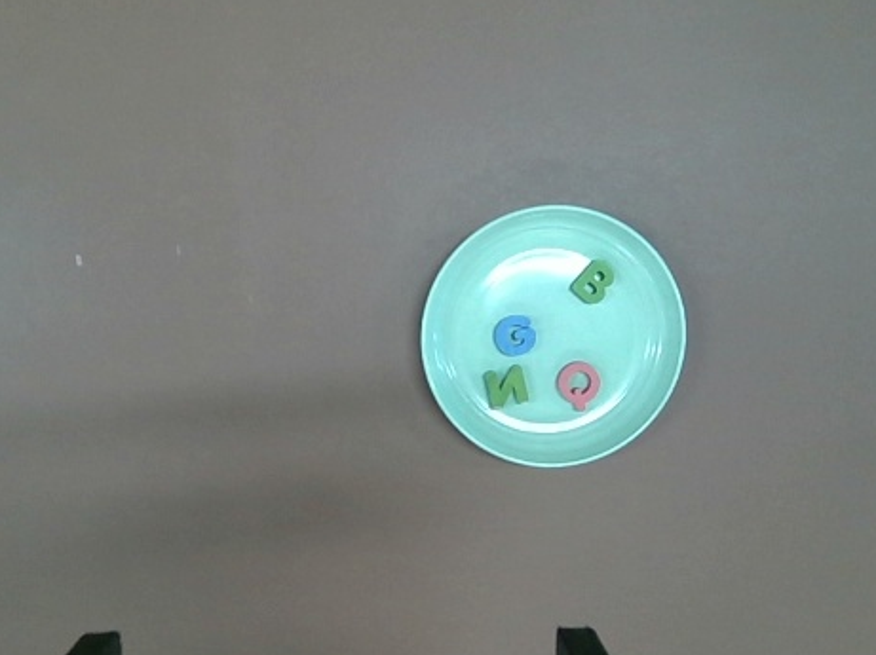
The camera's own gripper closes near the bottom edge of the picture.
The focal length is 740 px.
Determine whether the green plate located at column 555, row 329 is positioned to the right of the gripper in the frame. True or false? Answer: true
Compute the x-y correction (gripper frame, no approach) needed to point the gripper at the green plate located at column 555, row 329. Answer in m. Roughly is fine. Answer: right by 0.14 and up by 0.05
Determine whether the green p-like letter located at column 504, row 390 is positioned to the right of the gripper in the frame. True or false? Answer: true
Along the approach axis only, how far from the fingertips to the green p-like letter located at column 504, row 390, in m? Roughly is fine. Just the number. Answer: 0.41
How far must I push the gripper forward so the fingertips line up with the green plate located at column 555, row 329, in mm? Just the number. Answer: 416
